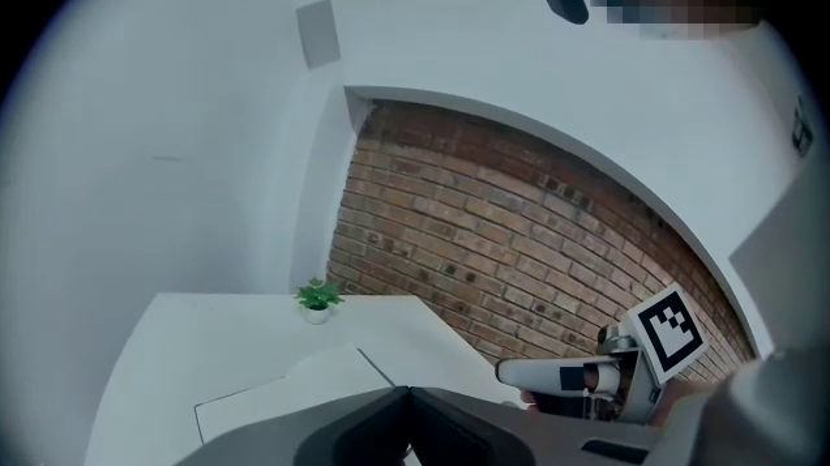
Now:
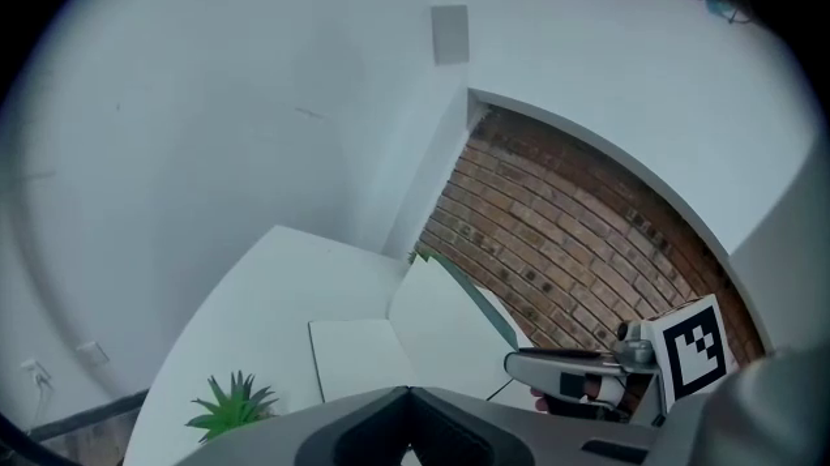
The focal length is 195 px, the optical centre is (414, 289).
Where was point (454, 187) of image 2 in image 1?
[352, 195]
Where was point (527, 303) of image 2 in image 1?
[455, 298]
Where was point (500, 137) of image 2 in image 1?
[389, 131]
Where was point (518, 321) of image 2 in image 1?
[451, 320]
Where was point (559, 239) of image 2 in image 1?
[471, 225]
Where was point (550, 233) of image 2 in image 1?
[459, 220]
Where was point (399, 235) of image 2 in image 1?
[304, 261]
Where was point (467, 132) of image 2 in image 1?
[355, 134]
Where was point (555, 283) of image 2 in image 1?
[478, 271]
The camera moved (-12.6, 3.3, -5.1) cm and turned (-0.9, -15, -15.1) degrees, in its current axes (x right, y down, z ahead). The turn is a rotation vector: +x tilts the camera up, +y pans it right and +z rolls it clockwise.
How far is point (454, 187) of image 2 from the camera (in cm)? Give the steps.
Match in image 1: (352, 195)
Lens distortion: too large to triangulate
Estimated depth ≈ 79.4 cm
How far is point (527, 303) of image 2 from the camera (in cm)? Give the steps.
Match in image 1: (455, 298)
Lens distortion: too large to triangulate
Estimated depth ≈ 72.2 cm
